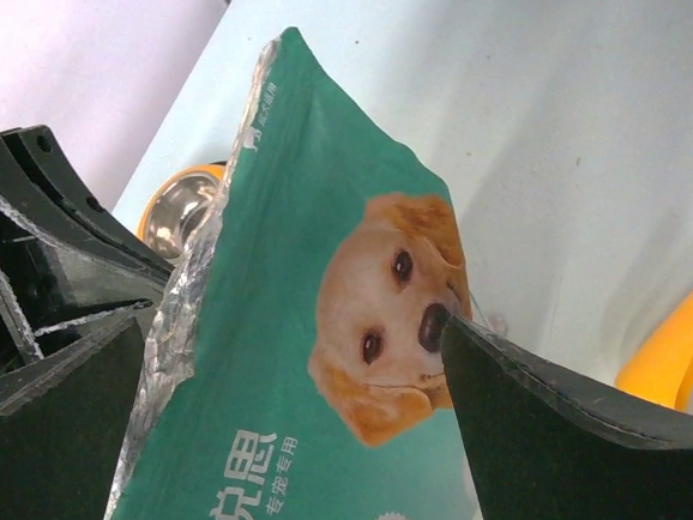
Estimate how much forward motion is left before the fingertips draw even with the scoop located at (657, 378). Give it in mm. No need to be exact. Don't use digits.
Seventy-eight millimetres

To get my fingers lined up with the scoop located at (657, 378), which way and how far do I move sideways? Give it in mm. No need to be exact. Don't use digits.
Two hundred forty-five millimetres to the right

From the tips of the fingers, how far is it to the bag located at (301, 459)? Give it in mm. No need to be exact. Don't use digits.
Sixty-nine millimetres

